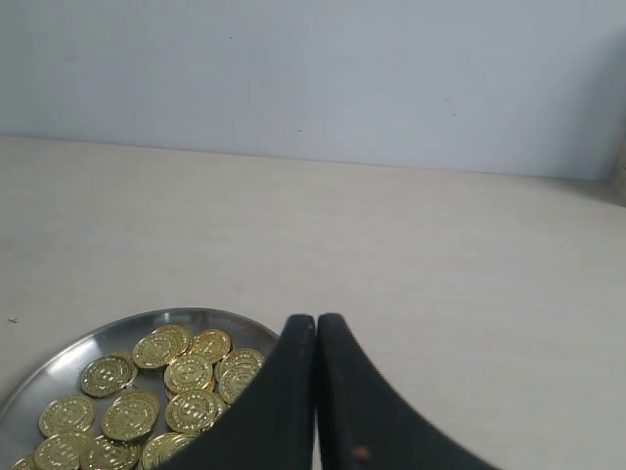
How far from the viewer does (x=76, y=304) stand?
1.411ft

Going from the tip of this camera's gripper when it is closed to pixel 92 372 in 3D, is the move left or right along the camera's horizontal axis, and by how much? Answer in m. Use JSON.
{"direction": "left", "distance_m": 0.162}

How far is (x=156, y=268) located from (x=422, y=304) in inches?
10.12

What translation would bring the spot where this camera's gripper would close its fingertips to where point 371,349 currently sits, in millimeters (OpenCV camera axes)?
(47, 74, 271)

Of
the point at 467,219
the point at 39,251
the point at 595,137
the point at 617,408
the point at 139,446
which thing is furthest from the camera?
the point at 595,137

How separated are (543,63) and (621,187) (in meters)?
0.200

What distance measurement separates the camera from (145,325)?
0.392 m

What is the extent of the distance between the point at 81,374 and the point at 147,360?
0.151ft

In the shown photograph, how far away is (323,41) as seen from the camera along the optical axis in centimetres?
61.6

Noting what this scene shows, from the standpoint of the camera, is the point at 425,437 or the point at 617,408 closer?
the point at 425,437

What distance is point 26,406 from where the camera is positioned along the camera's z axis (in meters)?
0.323

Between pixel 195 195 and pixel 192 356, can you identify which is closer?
pixel 192 356

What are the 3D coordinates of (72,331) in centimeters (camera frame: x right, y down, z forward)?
(-19.6, 9.5, 40.0)

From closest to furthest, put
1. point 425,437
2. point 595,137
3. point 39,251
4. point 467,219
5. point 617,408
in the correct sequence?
point 425,437
point 617,408
point 39,251
point 467,219
point 595,137

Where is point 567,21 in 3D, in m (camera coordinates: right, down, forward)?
(0.299, -0.227, 0.567)

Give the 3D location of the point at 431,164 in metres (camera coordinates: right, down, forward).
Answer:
(0.173, -0.073, 0.695)

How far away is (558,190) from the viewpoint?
649 millimetres

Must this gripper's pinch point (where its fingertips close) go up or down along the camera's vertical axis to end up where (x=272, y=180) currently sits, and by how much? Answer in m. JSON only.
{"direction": "up", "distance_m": 0.081}

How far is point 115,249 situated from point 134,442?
9.48 inches

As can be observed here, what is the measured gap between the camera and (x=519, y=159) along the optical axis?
674mm

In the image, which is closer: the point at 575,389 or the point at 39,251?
the point at 575,389

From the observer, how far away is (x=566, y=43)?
1.907ft

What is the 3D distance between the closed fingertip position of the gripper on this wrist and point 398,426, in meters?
0.051

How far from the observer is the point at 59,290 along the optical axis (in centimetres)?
44.5

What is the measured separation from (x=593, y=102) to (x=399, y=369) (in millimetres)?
460

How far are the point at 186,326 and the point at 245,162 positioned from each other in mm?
352

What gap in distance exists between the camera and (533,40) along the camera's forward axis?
0.584 m
